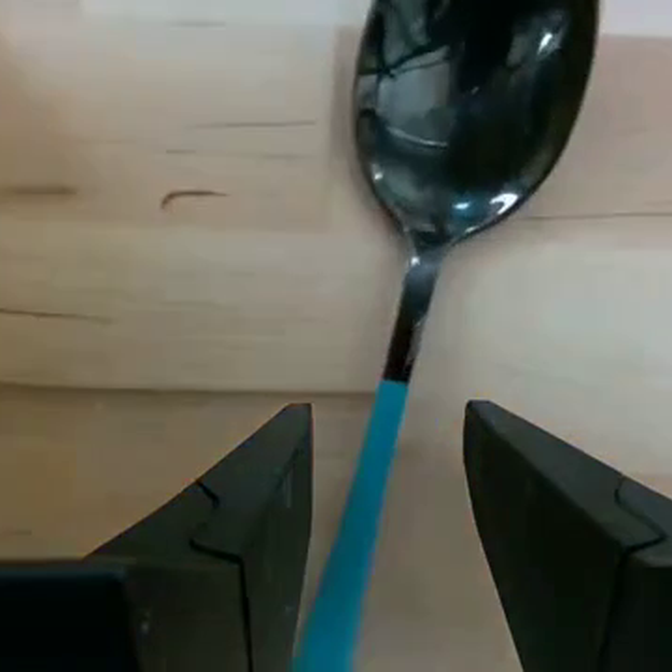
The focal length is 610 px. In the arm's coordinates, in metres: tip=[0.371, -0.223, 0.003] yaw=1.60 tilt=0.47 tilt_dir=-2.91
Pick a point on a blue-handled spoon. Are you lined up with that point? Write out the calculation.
Blue-handled spoon: at (467, 94)
Spot straight below the gripper: (400, 431)
Offset right in the image ≈ 0.012 m
Offset up in the image ≈ 0.061 m
Image right, in the arm's axes = (cos(yaw), sin(yaw)) = (cos(1.60), sin(1.60)) = (-0.029, 1.000)
Image up, in the arm's axes = (-sin(yaw), cos(yaw)) = (-1.000, -0.029)
Move = offset right × image right + offset up × image up = 0.012 × (-0.029, 1.000) + 0.061 × (-1.000, -0.029) = (-0.061, 0.010) m
Target = tip + move = (0.371, -0.223) + (-0.061, 0.010) = (0.310, -0.213) m
Length of the move = √((-0.061)² + 0.010²) = 0.062 m
Lined up (within 0.02 m)? 0.062 ≥ 0.02, so no
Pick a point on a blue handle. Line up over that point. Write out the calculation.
Blue handle: at (364, 488)
Spot straight below the gripper: (400, 431)
Offset right in the image ≈ -0.007 m
Offset up in the image ≈ -0.011 m
Image right, in the arm's axes = (cos(yaw), sin(yaw)) = (cos(1.60), sin(1.60)) = (-0.029, 1.000)
Image up, in the arm's axes = (-sin(yaw), cos(yaw)) = (-1.000, -0.029)
Move = offset right × image right + offset up × image up = -0.007 × (-0.029, 1.000) + (-0.011) × (-1.000, -0.029) = (0.011, -0.007) m
Target = tip + move = (0.371, -0.223) + (0.011, -0.007) = (0.382, -0.230) m
Length of the move = √(0.011² + (-0.007)²) = 0.013 m
Lined up already (within 0.02 m)? 0.013 < 0.02, so yes
